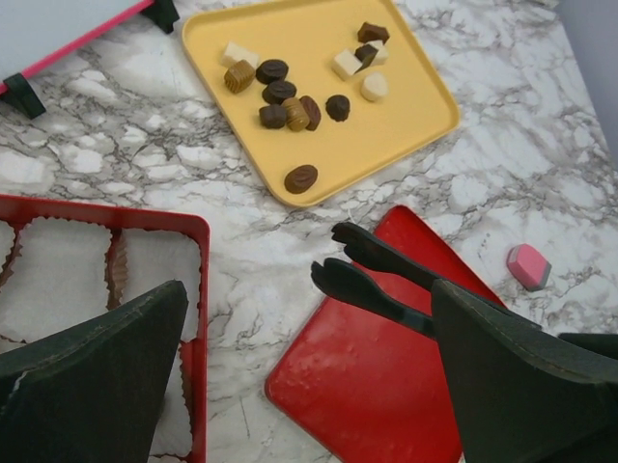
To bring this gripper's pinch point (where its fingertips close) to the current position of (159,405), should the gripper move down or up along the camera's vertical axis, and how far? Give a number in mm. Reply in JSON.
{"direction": "down", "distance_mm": 32}

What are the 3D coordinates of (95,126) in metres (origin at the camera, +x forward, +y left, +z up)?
(0.354, 0.177, 0.087)

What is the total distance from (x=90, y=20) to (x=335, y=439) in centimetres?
40.1

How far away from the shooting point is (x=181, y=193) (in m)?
0.368

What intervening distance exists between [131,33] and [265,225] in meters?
0.216

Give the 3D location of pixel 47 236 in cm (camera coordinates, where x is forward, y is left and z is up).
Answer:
(29.4, 18.0, -0.4)

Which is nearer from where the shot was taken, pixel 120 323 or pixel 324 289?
pixel 120 323

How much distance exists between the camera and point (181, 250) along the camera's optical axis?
0.339 m

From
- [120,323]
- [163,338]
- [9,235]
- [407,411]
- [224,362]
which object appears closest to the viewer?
[120,323]

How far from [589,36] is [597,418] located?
954 millimetres

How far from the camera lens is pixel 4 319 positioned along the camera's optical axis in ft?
0.913

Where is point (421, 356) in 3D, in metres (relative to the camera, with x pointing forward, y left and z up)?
(0.418, -0.115, -0.127)

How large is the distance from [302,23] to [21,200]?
356mm

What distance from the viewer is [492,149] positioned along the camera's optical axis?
0.574 meters

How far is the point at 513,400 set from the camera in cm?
8.4

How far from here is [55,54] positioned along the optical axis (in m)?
0.330

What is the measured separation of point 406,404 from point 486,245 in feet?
0.748

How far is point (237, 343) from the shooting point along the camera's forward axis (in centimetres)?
34.9

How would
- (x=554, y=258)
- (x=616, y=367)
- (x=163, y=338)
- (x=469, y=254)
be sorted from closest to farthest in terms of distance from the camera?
(x=616, y=367) → (x=163, y=338) → (x=469, y=254) → (x=554, y=258)

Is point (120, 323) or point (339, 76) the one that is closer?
point (120, 323)

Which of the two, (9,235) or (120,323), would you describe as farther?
(9,235)

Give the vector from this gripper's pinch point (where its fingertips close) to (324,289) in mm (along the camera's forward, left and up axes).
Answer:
(76, -9, -11)

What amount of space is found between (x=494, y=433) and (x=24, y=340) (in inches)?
11.67

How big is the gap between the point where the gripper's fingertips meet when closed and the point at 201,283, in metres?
0.195

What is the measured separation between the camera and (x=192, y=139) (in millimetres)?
387

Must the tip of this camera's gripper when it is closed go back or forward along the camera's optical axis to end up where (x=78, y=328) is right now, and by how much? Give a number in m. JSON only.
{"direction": "back", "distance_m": 0.049}

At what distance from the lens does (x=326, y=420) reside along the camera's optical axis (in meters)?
0.358
